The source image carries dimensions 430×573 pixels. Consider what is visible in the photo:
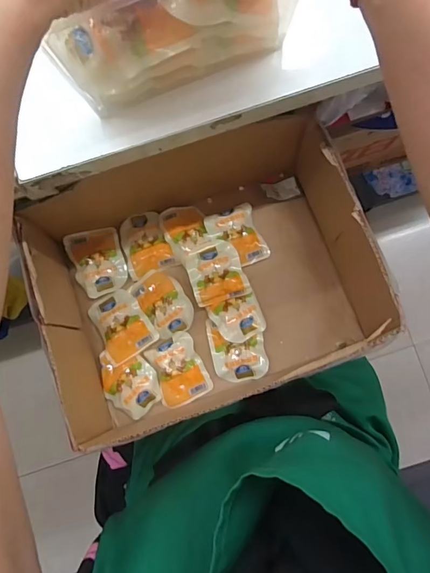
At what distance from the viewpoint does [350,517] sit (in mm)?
205

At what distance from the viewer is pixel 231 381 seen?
54.2cm

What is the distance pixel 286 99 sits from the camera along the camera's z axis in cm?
33.9

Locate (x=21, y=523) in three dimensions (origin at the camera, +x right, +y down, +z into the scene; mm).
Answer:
(-110, 134, 228)

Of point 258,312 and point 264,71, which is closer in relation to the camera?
point 264,71

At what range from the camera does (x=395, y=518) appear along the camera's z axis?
0.235 meters

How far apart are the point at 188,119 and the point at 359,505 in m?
0.308

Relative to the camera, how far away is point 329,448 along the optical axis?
26.5 cm

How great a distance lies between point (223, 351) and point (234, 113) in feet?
1.014

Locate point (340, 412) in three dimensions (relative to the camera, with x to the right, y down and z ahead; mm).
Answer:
(161, 162, 517)

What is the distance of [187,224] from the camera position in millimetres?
568

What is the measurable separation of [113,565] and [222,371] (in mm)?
316

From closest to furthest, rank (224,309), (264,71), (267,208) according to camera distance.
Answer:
(264,71), (224,309), (267,208)

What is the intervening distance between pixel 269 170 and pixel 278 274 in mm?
157

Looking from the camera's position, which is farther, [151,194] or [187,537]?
[151,194]

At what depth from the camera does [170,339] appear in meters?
0.549

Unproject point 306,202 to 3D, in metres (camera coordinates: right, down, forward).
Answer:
(0.134, -0.124, 0.592)

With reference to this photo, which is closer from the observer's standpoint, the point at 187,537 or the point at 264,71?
the point at 187,537

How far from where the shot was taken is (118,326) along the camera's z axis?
1.790ft

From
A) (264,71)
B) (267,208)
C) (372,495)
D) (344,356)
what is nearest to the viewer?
(372,495)

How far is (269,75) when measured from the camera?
0.343 metres

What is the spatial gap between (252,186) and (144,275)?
211 millimetres

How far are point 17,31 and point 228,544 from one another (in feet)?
0.880
